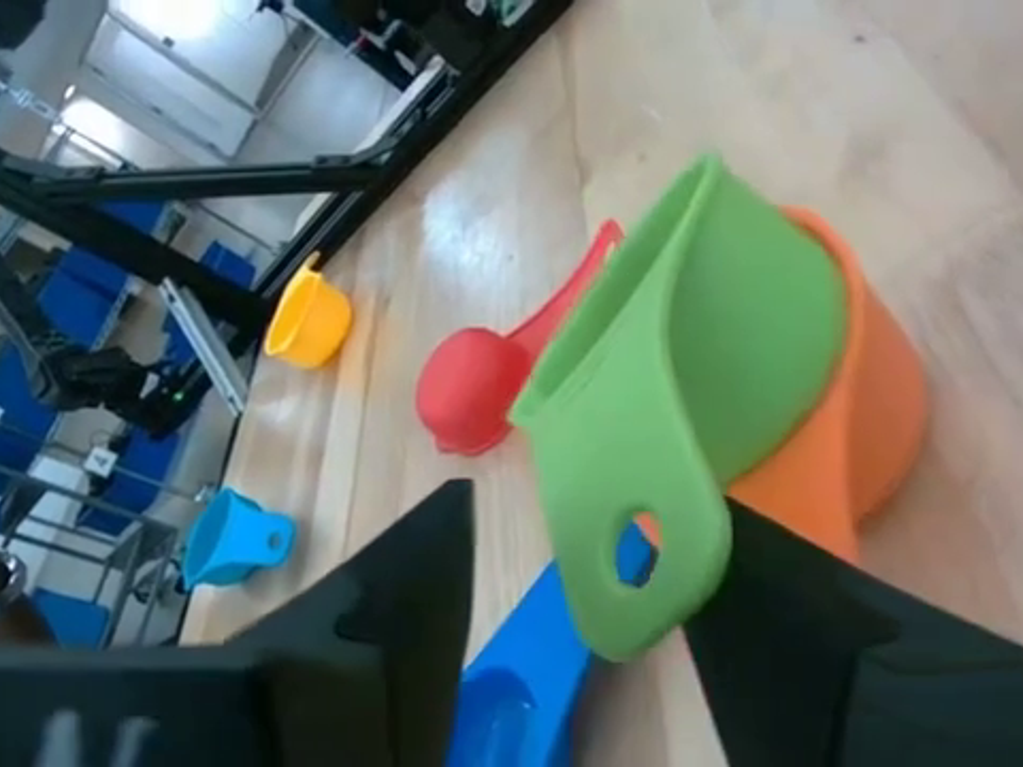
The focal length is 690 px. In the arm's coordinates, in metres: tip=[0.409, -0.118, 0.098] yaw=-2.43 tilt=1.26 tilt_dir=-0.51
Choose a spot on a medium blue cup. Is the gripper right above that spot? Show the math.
Medium blue cup: pixel (244, 533)
Going straight down, the gripper lands at: (866, 672)
Error right in the picture ≈ -0.317 m
Error up in the picture ≈ 0.160 m
Picture right, in the arm's axes = (cos(yaw), sin(yaw)) = (cos(-2.43), sin(-2.43)) = (-0.757, -0.653)
Picture up, in the arm's axes = (-sin(yaw), cos(yaw)) = (0.653, -0.757)
Move = error right · picture right + error up · picture up = -0.317 · (-0.757, -0.653) + 0.160 · (0.653, -0.757) = (0.344, 0.086) m
Goal = tip + move = (0.409, -0.118) + (0.344, 0.086) = (0.753, -0.032) m
Length of the move = √(0.344² + 0.086²) = 0.355 m
Lined up (within 0.02 m)? 0.355 ≥ 0.02, so no
